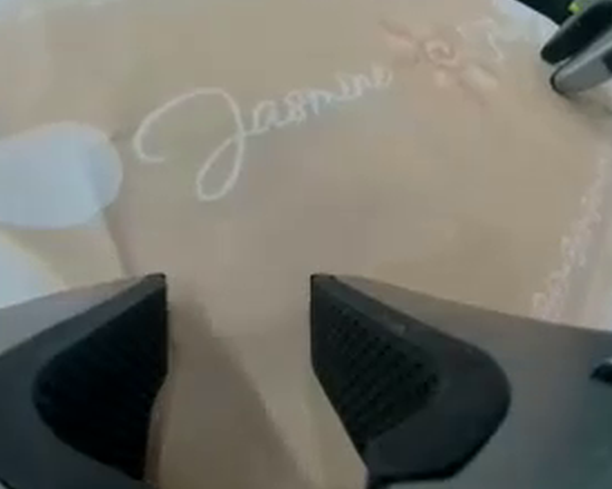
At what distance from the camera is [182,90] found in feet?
0.55

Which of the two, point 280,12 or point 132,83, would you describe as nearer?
point 132,83

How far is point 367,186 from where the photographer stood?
0.588ft

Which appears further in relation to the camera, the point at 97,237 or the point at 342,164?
the point at 342,164

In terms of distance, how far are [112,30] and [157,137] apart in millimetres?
104

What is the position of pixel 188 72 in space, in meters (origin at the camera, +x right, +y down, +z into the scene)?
(-0.069, -0.100, 0.174)

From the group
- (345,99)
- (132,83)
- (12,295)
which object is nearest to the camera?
(12,295)

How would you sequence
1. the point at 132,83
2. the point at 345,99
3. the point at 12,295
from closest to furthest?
the point at 12,295, the point at 132,83, the point at 345,99

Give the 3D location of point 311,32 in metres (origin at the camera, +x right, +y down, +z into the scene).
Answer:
(0.010, -0.160, 0.226)

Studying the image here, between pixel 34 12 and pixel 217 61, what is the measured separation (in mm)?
152

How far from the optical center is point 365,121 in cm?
19.9

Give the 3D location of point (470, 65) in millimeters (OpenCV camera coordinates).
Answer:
(154, -147, 266)

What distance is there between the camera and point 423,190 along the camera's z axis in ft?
0.62

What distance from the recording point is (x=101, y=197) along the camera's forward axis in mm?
132

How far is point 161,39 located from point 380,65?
6.44 inches

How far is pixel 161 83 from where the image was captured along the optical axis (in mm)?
165

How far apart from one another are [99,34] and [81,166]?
11.0 centimetres

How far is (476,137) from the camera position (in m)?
0.22

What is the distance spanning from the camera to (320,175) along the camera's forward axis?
6.82 inches

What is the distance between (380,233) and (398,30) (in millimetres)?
208

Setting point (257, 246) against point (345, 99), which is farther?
point (345, 99)

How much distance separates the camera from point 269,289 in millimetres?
146

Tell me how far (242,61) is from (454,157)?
150mm
